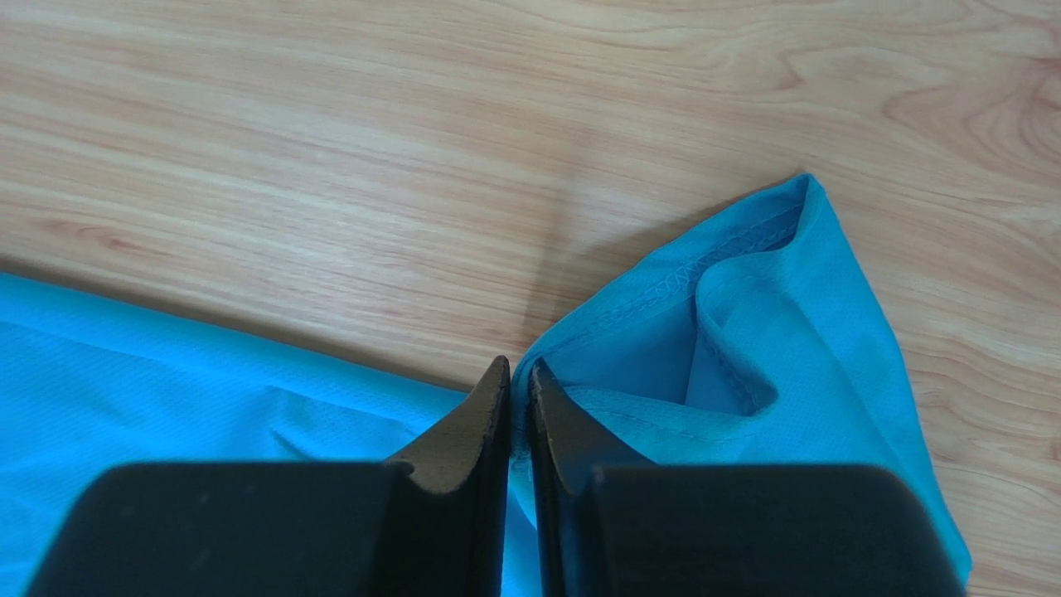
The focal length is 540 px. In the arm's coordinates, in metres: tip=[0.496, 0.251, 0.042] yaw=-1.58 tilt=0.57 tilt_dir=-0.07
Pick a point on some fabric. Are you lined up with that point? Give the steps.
Fabric: pixel (727, 355)
Where the gripper would land: (520, 331)
Gap right in the image ≈ 0.061 m
Gap up in the image ≈ -0.003 m
Image right, in the arm's axes = (cos(yaw), sin(yaw)) = (cos(-1.58), sin(-1.58)) = (-0.009, -1.000)
Image up, in the arm's axes = (-sin(yaw), cos(yaw)) = (1.000, -0.009)
Move = gap right × image right + gap up × image up = 0.061 × (-0.009, -1.000) + (-0.003) × (1.000, -0.009) = (-0.004, -0.061) m
Goal = tip + move = (0.496, 0.251) + (-0.004, -0.061) = (0.492, 0.190) m
Length of the move = √((-0.004)² + (-0.061)²) = 0.061 m
Lined up (within 0.02 m)? 0.061 ≥ 0.02, so no
